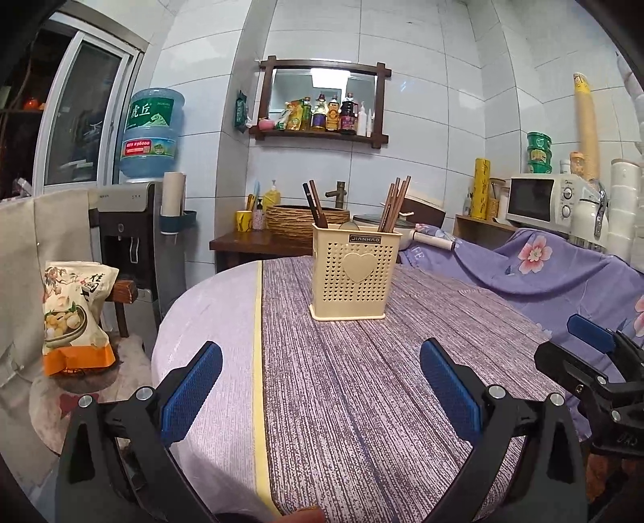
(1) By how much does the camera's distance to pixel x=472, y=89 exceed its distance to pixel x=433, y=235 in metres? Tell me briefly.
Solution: Something like 0.146 m.
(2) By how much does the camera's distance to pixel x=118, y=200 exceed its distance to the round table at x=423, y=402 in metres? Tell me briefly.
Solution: Something like 0.442 m.
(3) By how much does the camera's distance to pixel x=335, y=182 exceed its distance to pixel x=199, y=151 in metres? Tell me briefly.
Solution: Something like 0.422 m.
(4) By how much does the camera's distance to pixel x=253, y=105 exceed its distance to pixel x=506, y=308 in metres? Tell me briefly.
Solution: Something like 0.670 m.
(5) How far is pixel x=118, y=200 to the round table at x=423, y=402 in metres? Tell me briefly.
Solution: Estimated: 1.075 m.
